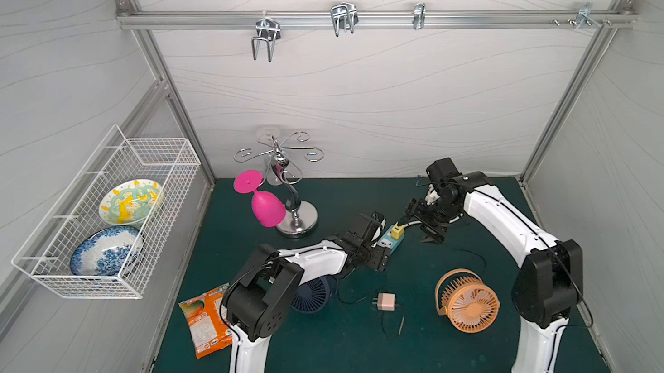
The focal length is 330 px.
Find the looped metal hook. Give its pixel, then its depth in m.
(344, 15), 0.782 m
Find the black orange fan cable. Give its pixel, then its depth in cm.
(473, 251), 103.5 cm
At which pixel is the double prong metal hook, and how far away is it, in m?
(268, 29), 0.803 m
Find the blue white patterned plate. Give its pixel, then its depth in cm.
(103, 252), 63.6 cm
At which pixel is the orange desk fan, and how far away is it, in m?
(470, 304), 0.823 m
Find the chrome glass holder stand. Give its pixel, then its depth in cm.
(300, 217), 111.9 cm
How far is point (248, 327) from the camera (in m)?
0.522
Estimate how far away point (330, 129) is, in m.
1.113
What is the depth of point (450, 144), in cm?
116.6
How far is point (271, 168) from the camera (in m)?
0.924
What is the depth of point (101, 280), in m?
0.549
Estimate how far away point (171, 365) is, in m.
0.836
